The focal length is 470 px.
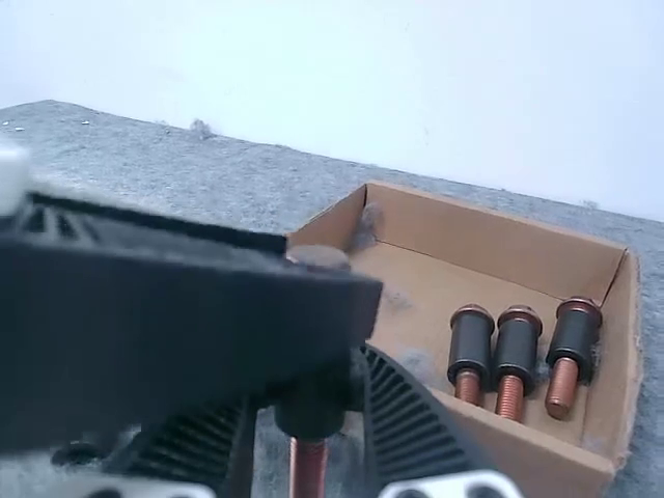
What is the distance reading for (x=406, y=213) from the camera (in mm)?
288

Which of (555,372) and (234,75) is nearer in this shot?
(555,372)

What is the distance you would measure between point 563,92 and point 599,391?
0.798 feet

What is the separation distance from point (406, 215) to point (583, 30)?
186 mm

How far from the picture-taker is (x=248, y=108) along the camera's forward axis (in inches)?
18.57

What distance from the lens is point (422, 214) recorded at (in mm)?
284

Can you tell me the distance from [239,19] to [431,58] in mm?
184

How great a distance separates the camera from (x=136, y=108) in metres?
0.538

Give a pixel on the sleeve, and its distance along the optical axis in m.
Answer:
(312, 403), 0.110 m

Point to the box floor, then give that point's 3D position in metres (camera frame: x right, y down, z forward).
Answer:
(415,285), at (0.042, 0.021, 0.269)

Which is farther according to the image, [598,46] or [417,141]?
[417,141]

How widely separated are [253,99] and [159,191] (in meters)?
0.149

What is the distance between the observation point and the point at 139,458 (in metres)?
0.076

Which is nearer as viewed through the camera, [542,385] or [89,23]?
[542,385]

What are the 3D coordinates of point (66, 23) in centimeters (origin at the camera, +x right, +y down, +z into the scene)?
(-30.9, -25.4, 52.3)

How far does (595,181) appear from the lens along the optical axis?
366 millimetres

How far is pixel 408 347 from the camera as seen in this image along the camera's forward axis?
0.226 m

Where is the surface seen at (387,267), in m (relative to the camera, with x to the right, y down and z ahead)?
(0.028, 0.011, 0.284)

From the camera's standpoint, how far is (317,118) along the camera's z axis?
17.46 inches
